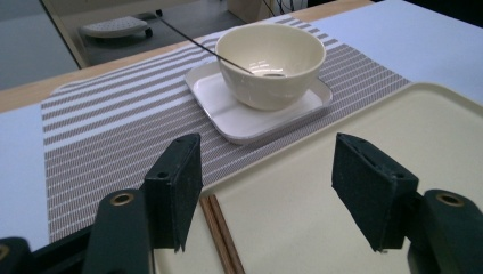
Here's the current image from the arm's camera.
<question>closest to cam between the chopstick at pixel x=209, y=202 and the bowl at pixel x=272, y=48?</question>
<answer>The chopstick is in front.</answer>
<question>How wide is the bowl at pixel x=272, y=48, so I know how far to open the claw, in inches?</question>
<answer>It measures about 4.0 inches.</answer>
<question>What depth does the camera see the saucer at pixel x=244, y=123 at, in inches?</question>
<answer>Around 11.2 inches.</answer>
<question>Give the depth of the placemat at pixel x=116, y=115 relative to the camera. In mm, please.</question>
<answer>Somewhere near 299 millimeters.</answer>
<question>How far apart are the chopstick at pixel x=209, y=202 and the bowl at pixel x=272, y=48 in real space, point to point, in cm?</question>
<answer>Straight line: 21.2 centimeters.</answer>
